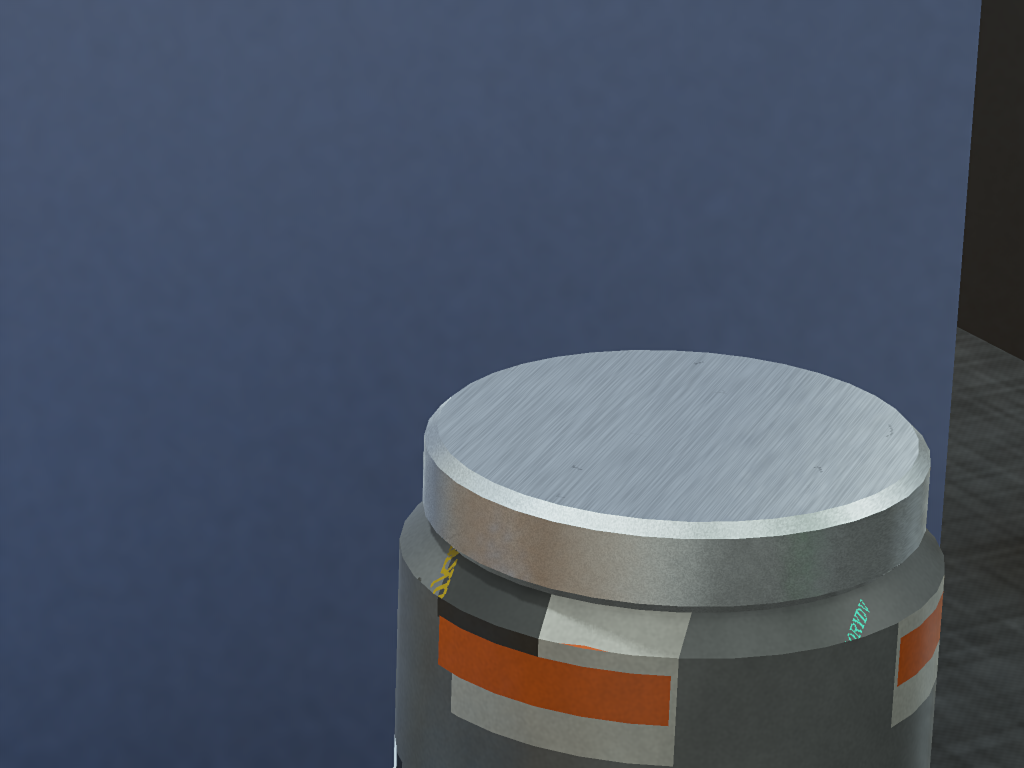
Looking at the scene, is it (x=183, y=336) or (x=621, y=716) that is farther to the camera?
(x=183, y=336)

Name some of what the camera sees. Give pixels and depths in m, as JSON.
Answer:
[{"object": "jar", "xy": [668, 572], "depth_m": 0.595}]

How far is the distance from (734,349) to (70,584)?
14.0cm

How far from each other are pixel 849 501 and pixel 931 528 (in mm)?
215

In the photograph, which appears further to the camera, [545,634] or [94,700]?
[94,700]

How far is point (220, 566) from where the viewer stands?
0.775 meters

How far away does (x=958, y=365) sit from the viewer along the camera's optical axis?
1110mm

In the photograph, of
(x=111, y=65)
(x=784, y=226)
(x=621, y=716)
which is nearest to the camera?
(x=621, y=716)

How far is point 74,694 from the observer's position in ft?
2.545

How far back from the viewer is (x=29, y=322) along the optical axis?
747 millimetres

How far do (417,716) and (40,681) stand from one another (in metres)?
0.165

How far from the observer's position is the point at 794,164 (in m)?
0.779

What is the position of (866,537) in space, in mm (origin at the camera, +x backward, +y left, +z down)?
(-605, -54, 23)

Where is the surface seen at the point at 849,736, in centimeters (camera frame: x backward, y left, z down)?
(-61.0, -5.2, 5.4)

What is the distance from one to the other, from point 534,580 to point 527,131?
0.177 m

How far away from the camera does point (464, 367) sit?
0.774 m

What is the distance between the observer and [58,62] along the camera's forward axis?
73.1 centimetres

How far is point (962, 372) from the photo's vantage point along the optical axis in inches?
43.50
